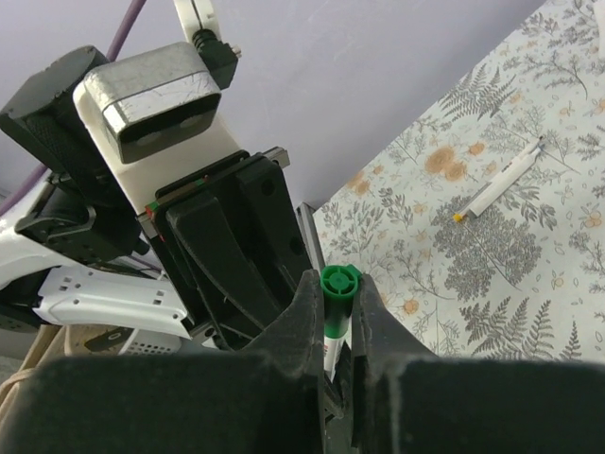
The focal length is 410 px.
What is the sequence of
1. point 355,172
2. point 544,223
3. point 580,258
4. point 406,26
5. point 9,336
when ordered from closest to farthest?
point 580,258, point 544,223, point 406,26, point 355,172, point 9,336

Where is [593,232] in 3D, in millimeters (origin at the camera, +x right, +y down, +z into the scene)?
(264, 5, 346)

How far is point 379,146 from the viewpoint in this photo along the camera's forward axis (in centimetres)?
71.7

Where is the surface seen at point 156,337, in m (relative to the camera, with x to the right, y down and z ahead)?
(-0.268, 0.204, 0.782)

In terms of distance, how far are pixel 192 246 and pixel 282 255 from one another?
0.042 m

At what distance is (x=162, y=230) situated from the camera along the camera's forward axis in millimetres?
189

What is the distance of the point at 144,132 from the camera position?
0.160m

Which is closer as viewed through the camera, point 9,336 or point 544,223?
point 544,223

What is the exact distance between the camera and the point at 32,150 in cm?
24.8

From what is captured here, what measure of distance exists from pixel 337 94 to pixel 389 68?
9.1cm

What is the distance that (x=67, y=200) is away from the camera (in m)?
0.295

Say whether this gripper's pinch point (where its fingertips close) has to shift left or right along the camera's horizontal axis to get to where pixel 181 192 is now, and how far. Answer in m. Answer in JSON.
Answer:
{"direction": "left", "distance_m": 0.068}

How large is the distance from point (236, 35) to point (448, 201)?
371 millimetres

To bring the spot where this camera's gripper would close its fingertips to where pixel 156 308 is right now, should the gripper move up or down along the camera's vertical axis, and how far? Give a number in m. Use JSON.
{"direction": "down", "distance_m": 0.070}

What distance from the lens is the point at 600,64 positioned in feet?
1.408

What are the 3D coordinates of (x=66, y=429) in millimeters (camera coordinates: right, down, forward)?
(-18, 16, 33)

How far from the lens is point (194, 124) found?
0.586ft

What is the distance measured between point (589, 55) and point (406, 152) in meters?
0.258

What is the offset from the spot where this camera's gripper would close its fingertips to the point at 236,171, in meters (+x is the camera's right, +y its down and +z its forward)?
(-0.045, -0.045, 0.049)

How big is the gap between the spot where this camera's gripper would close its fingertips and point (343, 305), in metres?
0.026

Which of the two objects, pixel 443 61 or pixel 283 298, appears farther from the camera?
pixel 443 61

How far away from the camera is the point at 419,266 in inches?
18.98

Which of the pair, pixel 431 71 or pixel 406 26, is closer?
pixel 406 26

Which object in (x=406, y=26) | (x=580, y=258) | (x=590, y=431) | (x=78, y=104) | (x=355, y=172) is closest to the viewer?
(x=590, y=431)

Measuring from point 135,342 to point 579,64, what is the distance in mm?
808

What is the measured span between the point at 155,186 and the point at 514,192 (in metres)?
0.384

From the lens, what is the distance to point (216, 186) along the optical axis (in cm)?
19.3
